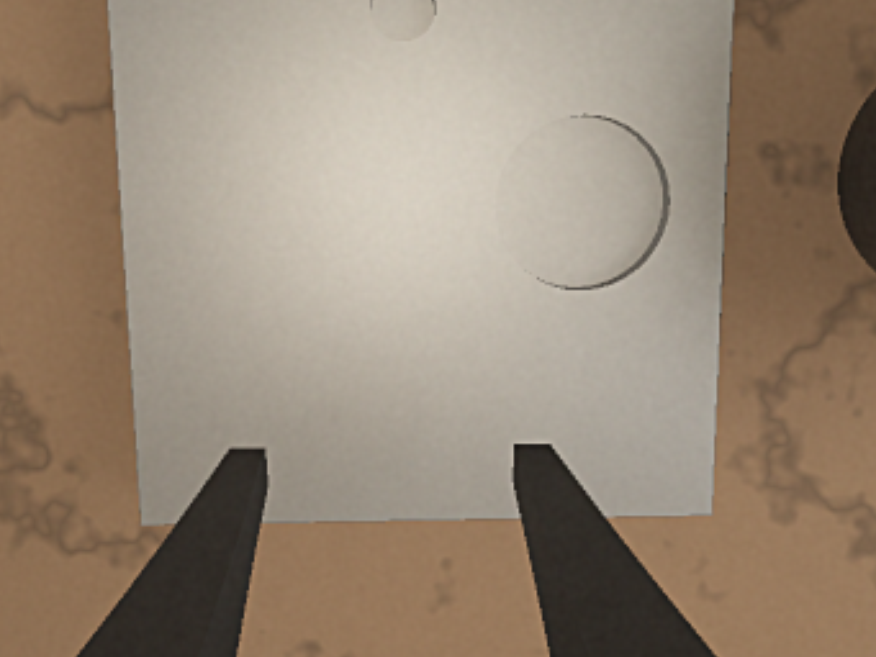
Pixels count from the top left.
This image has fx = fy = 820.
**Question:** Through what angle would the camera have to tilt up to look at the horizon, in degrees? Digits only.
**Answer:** 78

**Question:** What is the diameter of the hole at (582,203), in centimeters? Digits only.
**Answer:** 4

